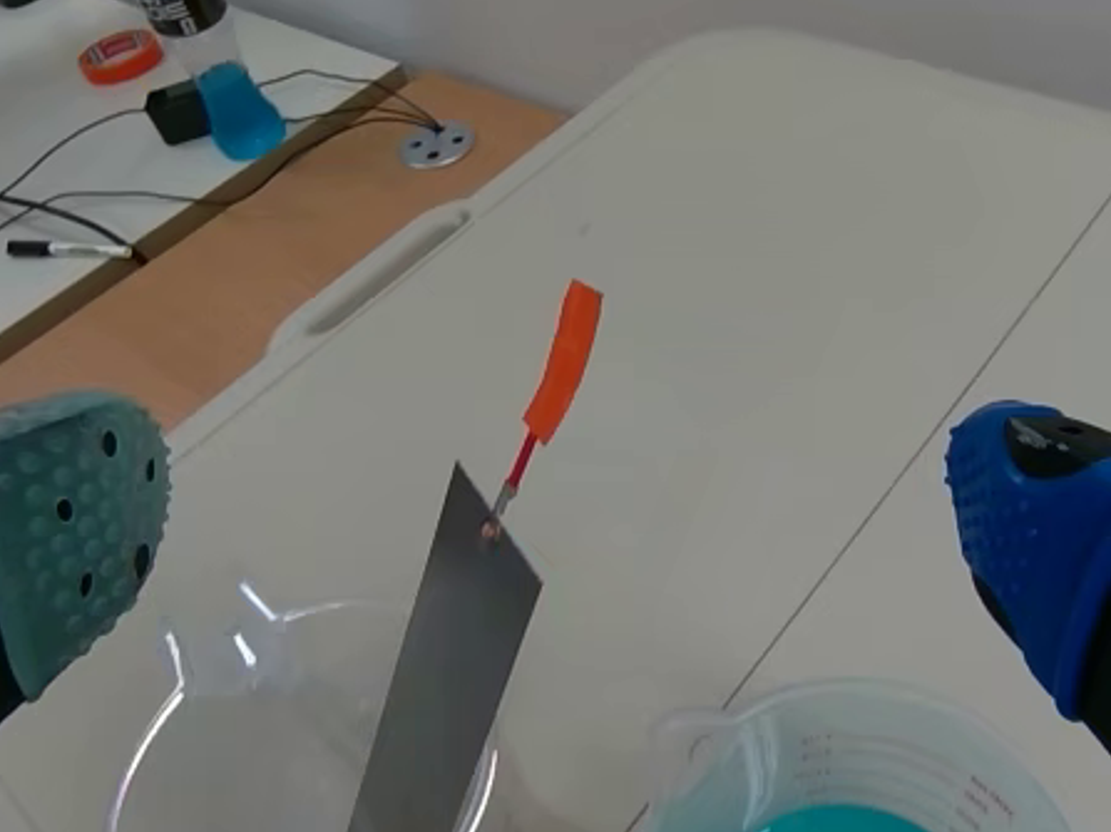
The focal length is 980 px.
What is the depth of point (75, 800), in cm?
32.0
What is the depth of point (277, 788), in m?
0.31
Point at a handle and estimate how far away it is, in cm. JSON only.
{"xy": [438, 224], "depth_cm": 51.1}
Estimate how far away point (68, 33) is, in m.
1.22
